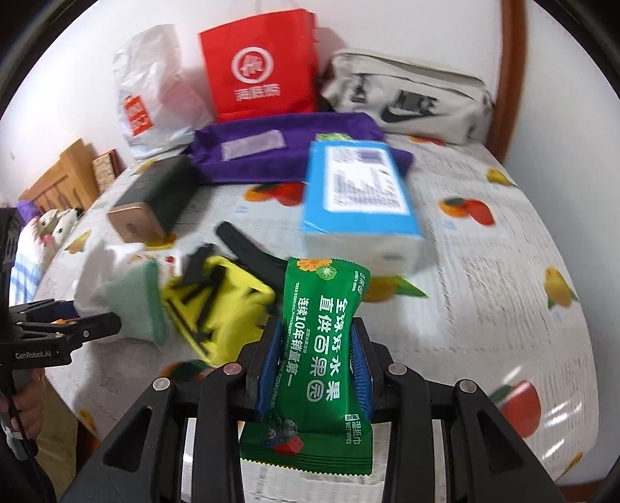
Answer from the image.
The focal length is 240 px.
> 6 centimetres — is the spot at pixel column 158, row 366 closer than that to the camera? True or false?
false
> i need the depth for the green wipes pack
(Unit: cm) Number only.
10.6
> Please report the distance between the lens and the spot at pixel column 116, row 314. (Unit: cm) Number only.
14.5
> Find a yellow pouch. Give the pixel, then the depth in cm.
column 221, row 298, 18.0 centimetres
